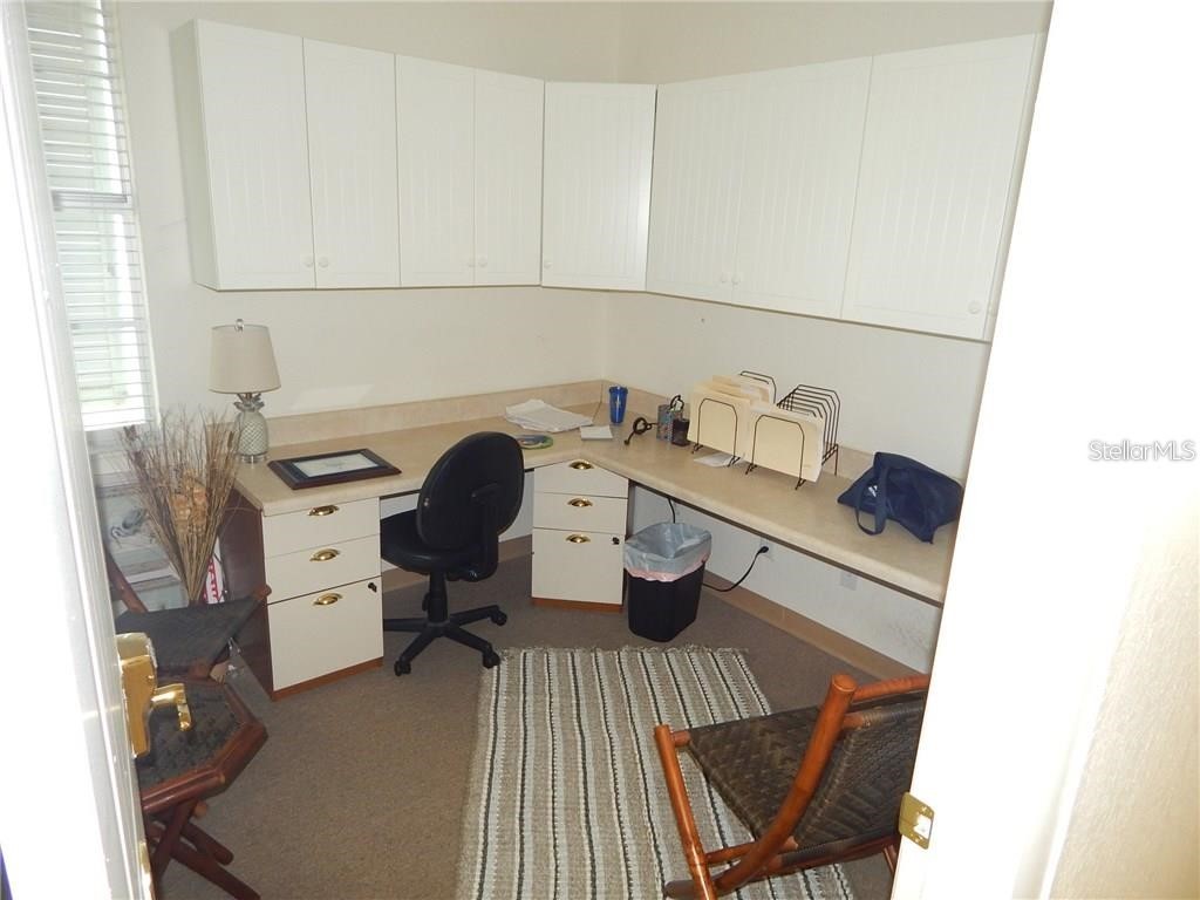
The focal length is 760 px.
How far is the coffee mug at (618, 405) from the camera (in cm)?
346.0
